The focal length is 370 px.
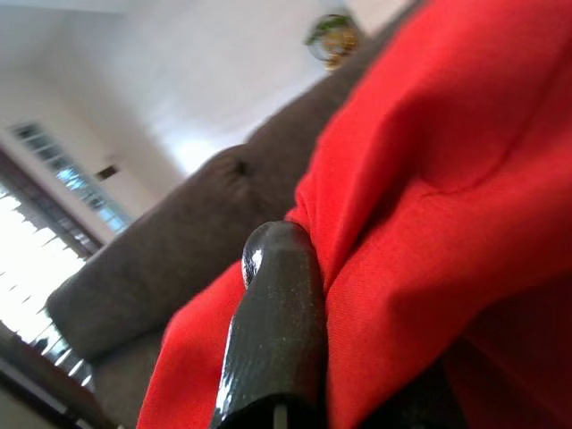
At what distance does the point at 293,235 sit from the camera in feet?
0.25

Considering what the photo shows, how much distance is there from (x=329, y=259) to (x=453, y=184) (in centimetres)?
2.6

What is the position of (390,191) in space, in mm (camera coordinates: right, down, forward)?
(19, -4, 65)

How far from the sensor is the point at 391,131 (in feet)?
0.20

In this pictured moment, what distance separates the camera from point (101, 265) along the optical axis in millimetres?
773

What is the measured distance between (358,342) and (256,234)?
0.132 ft

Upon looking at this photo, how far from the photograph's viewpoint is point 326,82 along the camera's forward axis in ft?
1.65

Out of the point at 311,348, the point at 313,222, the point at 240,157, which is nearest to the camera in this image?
the point at 311,348

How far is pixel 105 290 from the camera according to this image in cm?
77.6

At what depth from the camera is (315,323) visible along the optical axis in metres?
0.06

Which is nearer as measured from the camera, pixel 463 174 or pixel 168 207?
pixel 463 174

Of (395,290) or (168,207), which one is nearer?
(395,290)

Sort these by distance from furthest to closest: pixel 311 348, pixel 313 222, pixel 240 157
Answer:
pixel 240 157
pixel 313 222
pixel 311 348

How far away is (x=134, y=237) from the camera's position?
2.406 ft

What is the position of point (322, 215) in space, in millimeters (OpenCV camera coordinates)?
(8, 1, 79)

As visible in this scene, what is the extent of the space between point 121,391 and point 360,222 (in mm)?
954

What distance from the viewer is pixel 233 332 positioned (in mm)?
60

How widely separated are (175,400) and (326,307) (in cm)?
5.4

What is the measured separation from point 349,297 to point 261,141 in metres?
0.52

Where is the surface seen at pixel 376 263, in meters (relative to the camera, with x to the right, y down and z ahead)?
(0.015, 0.008, 0.061)

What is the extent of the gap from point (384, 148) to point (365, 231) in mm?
15

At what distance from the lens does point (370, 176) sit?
6.5 cm

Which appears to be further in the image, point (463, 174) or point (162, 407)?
point (162, 407)
